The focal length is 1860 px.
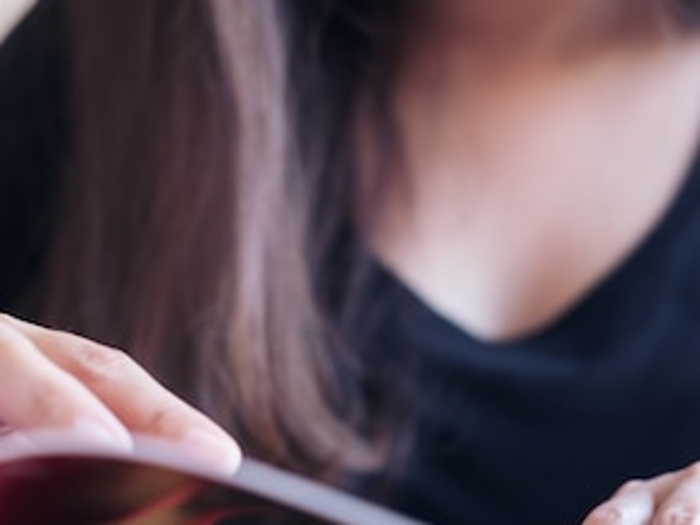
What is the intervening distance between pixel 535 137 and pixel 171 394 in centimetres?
56

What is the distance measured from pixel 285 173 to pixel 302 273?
57 mm

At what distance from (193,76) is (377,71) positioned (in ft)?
0.51

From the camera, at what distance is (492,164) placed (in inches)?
41.0

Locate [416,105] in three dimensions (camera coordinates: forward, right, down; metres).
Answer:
(1.07, 0.04, -0.09)

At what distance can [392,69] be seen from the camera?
3.54 ft

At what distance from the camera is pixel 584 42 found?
1071 millimetres

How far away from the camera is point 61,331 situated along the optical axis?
56 cm

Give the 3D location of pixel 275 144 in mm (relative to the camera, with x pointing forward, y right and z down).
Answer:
(946, -38, -60)

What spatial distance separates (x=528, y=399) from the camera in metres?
0.94

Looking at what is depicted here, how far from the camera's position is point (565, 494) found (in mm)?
912

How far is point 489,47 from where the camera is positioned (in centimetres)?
109

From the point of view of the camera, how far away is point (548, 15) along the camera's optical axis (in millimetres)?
1083

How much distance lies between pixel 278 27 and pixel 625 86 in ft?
0.68

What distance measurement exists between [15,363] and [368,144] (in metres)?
0.52

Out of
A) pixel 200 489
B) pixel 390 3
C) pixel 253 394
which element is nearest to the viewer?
pixel 200 489

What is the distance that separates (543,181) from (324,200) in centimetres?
12

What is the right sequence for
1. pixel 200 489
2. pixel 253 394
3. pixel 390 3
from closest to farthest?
pixel 200 489 → pixel 253 394 → pixel 390 3

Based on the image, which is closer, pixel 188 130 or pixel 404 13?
pixel 188 130

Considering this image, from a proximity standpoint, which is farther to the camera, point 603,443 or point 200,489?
point 603,443

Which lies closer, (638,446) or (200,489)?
(200,489)

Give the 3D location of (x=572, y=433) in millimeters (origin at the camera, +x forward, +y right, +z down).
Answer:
(926, 111, 85)

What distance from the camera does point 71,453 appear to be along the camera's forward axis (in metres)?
0.42
